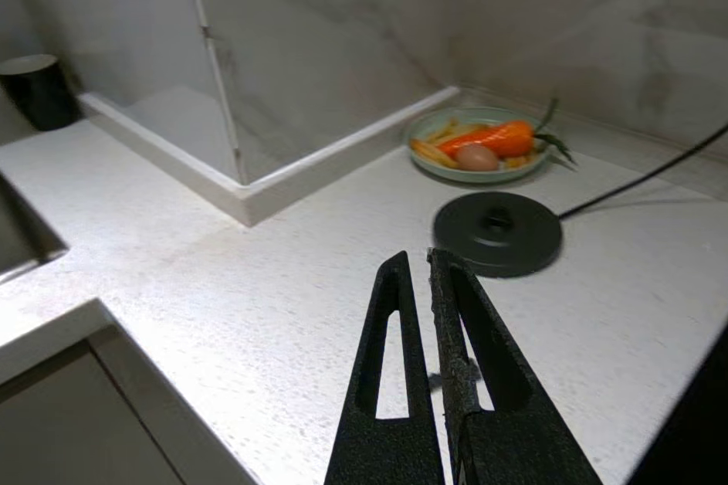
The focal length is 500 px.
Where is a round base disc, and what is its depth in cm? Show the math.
Position in the image: (497, 228)
Opposite edges: (434, 234), (561, 234)
Size in the image = 561 - 434 = 127 px
Actual size ≈ 13.4 cm
Distance = focal length * actual size / size in the image = 500 * 13.4 / 127 = 52.8 cm
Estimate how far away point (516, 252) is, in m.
0.506
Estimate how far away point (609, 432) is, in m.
0.370
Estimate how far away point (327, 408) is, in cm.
39.7
